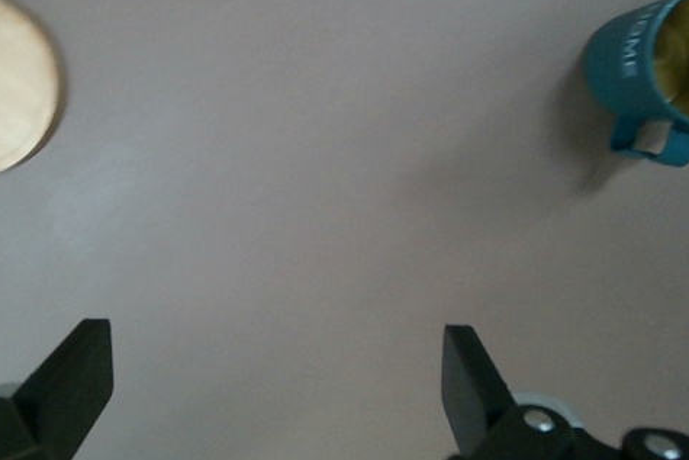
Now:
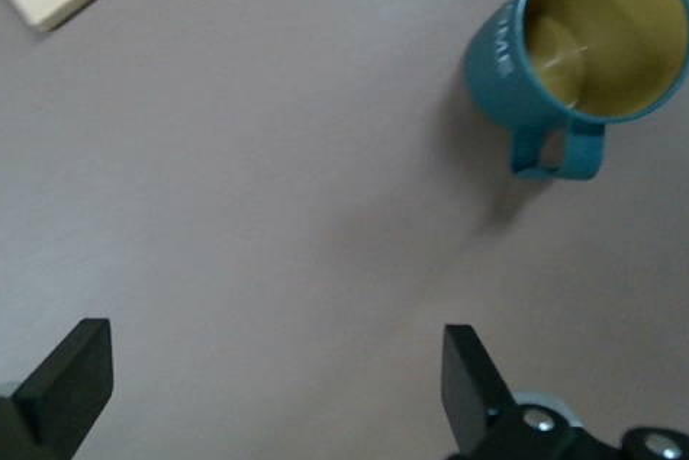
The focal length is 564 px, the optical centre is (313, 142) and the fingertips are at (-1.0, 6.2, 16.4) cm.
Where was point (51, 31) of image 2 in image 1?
out of view
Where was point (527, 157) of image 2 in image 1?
[625, 138]
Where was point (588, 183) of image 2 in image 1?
[676, 168]
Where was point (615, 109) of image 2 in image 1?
out of view
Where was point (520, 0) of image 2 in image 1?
[656, 18]
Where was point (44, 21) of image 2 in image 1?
out of view
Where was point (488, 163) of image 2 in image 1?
[588, 136]
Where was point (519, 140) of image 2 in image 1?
[622, 124]
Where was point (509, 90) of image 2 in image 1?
[627, 88]
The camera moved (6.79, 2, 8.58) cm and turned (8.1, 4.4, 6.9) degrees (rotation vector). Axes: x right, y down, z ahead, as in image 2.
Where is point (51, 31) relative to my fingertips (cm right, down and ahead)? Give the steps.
In image 1: out of view, so can't triangulate
Estimated depth ≈ 34.2 cm
Right of the camera = (x − centre x) × depth ÷ focal length = (51 − 313) × 34.2 ÷ 564 = -15.9 cm
Down from the camera = (y − centre y) × depth ÷ focal length = (31 − 142) × 34.2 ÷ 564 = -6.7 cm
Offset = (right, down, depth) − fingertips = (-15.9, -6.7, 34.2) − (-1.0, 6.2, 16.4) = (-14.9, -12.9, 17.8) cm
If I closed now, would that point be between the fingertips? no
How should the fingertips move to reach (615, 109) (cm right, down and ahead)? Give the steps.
In image 1: out of view, so can't triangulate
Estimated depth ≈ 27.6 cm
Right of the camera = (x − centre x) × depth ÷ focal length = (615 − 313) × 27.6 ÷ 564 = 14.8 cm
Down from the camera = (y − centre y) × depth ÷ focal length = (109 − 142) × 27.6 ÷ 564 = -1.6 cm
Offset = (right, down, depth) − fingertips = (14.8, -1.6, 27.6) − (-1.0, 6.2, 16.4) = (15.8, -7.8, 11.2) cm
If I closed now, would that point be between the fingertips? no
